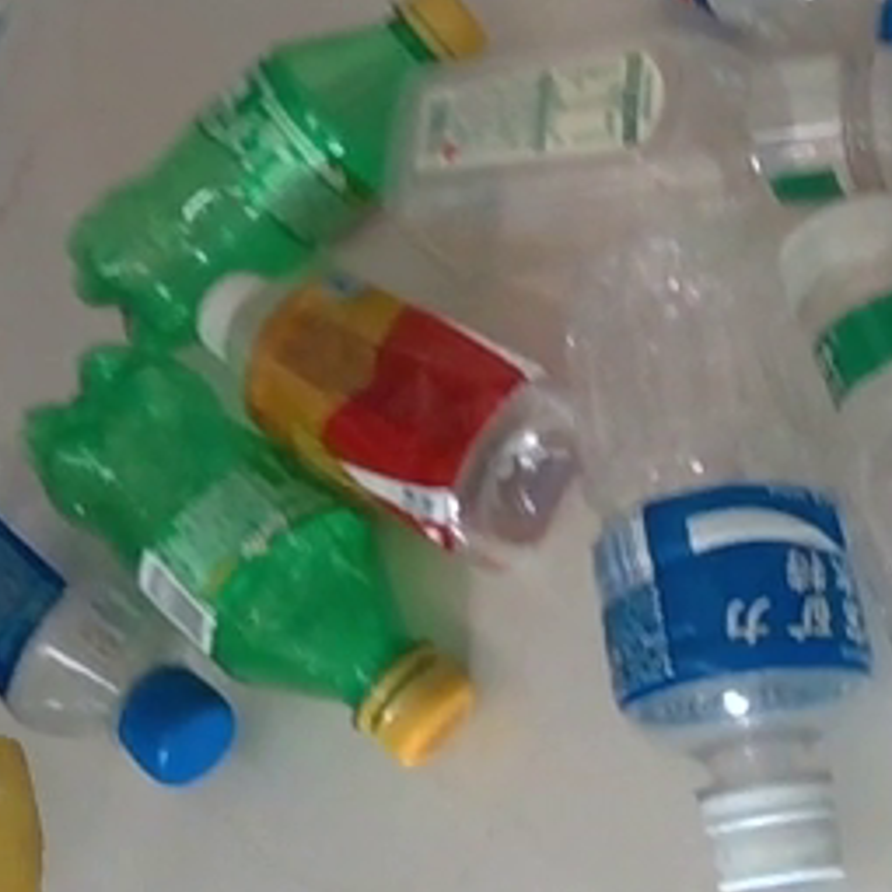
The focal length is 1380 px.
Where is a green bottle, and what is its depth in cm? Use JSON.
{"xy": [267, 571], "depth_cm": 38.7}
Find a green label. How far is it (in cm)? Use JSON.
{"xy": [879, 334], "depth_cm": 34.0}
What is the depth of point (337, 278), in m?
0.42
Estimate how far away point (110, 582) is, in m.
0.42
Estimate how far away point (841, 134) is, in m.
0.37
